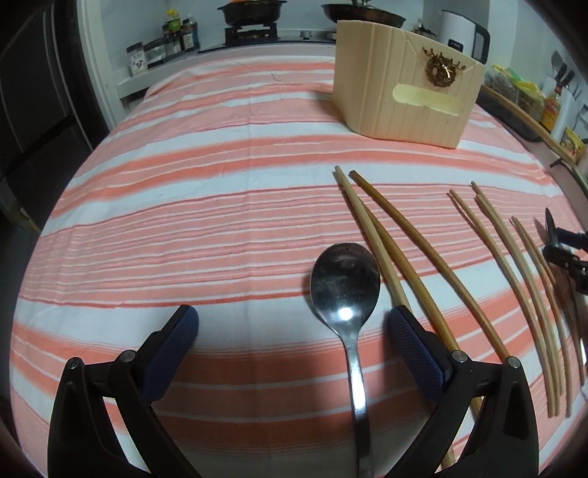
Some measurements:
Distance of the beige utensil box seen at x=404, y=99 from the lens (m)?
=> Its depth is about 0.170 m.
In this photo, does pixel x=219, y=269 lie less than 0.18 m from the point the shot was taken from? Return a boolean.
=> True
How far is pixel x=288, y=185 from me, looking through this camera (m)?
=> It's roughly 0.164 m from the lens.
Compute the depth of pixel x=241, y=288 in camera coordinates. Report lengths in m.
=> The camera is 0.118 m from pixel x=241, y=288.
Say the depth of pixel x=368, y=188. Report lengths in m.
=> Maybe 0.159 m.
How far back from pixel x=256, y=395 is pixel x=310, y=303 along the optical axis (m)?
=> Around 0.026 m, I think.
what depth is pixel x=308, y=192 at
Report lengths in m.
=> Close to 0.160 m.
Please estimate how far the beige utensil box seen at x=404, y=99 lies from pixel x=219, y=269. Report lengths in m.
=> 0.222 m or so.
